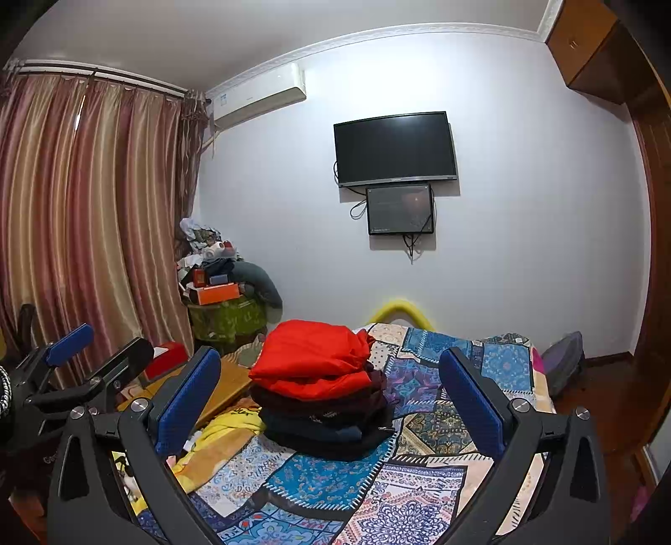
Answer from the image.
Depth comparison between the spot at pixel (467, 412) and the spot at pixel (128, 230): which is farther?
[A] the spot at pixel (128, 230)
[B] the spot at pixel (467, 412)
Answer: A
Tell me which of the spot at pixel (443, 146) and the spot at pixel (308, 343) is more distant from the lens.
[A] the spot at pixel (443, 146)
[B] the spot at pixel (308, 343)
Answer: A
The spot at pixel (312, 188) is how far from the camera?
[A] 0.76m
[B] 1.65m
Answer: B
